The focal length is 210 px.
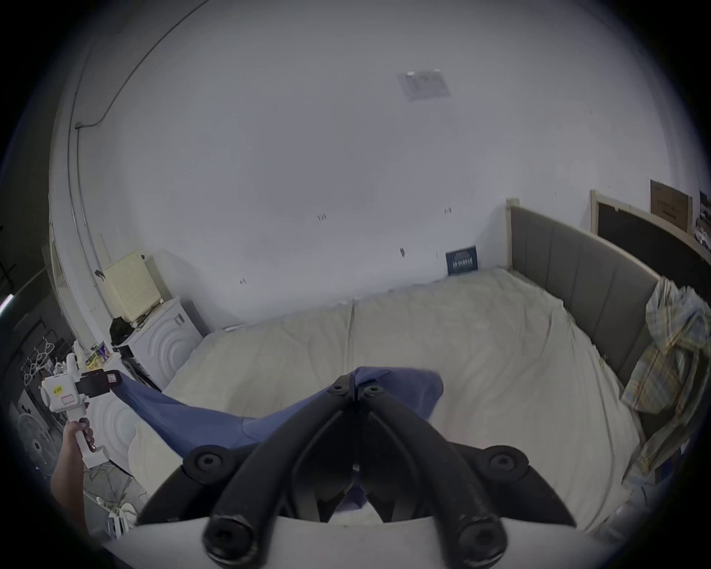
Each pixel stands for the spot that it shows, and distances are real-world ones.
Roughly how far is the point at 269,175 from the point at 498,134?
3.875 feet

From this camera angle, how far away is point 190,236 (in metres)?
1.111

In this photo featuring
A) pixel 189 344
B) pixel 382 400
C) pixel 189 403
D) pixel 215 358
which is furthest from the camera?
pixel 189 344

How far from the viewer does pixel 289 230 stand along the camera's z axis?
3.454 feet

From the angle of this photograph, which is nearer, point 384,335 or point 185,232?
point 384,335

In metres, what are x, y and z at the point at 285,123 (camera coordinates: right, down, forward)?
(-0.340, -0.786, 0.794)

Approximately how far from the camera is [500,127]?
26.81 inches

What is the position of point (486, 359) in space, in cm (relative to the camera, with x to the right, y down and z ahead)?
(39.6, 22.4, 53.1)

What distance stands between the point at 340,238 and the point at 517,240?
883 millimetres

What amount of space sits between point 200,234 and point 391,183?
1199 millimetres

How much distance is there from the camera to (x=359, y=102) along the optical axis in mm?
728

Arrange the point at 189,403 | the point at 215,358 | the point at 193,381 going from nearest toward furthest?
the point at 189,403
the point at 193,381
the point at 215,358

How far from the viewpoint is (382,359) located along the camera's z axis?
690mm

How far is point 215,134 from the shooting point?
0.807 meters

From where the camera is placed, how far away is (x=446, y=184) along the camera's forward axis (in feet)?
2.863

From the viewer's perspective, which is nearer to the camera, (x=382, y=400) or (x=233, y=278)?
(x=382, y=400)

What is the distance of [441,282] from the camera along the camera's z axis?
3.309ft

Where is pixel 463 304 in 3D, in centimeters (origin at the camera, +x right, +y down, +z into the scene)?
(44.7, 8.2, 79.2)

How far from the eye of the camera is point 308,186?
3.084 ft

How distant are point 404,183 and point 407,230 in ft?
0.765

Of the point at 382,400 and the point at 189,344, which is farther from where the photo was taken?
the point at 189,344

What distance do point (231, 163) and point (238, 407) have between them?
3.858 feet

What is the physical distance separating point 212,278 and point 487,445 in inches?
64.73
